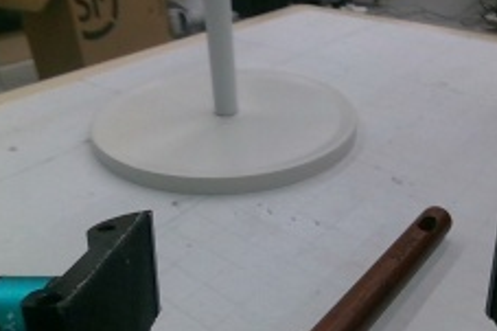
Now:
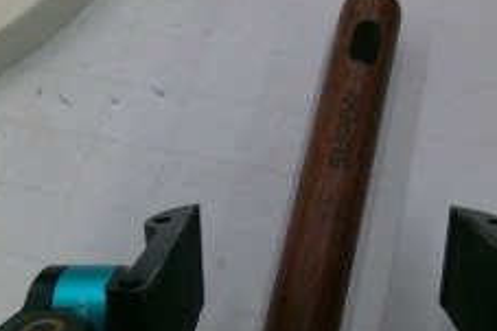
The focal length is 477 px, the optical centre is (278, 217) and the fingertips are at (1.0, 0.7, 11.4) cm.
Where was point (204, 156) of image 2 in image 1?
[328, 251]
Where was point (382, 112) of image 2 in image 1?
[428, 255]
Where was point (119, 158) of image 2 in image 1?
[286, 239]
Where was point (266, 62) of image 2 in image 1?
[375, 227]
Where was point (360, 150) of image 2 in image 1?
[409, 259]
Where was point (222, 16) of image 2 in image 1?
[360, 205]
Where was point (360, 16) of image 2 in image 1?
[429, 214]
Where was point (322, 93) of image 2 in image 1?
[399, 238]
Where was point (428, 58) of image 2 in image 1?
[462, 251]
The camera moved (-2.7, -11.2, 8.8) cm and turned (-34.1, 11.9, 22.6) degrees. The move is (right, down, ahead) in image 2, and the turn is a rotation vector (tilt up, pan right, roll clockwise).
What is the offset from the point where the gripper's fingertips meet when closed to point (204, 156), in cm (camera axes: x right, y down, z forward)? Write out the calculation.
In image 1: (328, 251)
Lens distortion: small
With the camera's turn undone = (328, 251) rotated by (34.1, -11.9, -22.6) degrees = (175, -56)
Shift in y = -56 − 156 = -212 px
Pixels from centre = -56 − 217 = -273 px
Depth = (focal length × move down − pixels from centre × move ahead) ÷ shift = (477 × (-11.2) − (-273) × 8.8) ÷ (-212) = (-5342.4 − (-2402.4)) ÷ (-212) = -2940 ÷ (-212) = 13.9 cm
Right of the camera = (x − centre x) × depth ÷ focal length = (204 − 278) × 13.9 ÷ 477 = -2.2 cm
Down from the camera = (y − centre y) × depth ÷ focal length = (156 − 217) × 13.9 ÷ 477 = -1.8 cm
Offset = (right, down, depth) − fingertips = (-2.2, -1.8, 13.9) − (1.0, 0.7, 11.4) = (-3.2, -2.5, 2.5) cm
Between the fingers? no
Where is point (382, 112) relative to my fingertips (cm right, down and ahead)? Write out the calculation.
In image 1: (428, 255)
Lens distortion: small
With the camera's turn undone = (428, 255) rotated by (34.1, -11.9, -22.6) degrees = (282, -94)
Shift in y = -94 − 112 = -206 px
Pixels from centre = -94 − 217 = -311 px
Depth = (focal length × move down − pixels from centre × move ahead) ÷ shift = (477 × (-11.2) − (-311) × 8.8) ÷ (-206) = (-5342.4 − (-2736.8)) ÷ (-206) = -2605.6 ÷ (-206) = 12.6 cm
Right of the camera = (x − centre x) × depth ÷ focal length = (382 − 278) × 12.6 ÷ 477 = 2.7 cm
Down from the camera = (y − centre y) × depth ÷ focal length = (112 − 217) × 12.6 ÷ 477 = -2.8 cm
Offset = (right, down, depth) − fingertips = (2.7, -2.8, 12.6) − (1.0, 0.7, 11.4) = (1.7, -3.5, 1.2) cm
Between the fingers? no
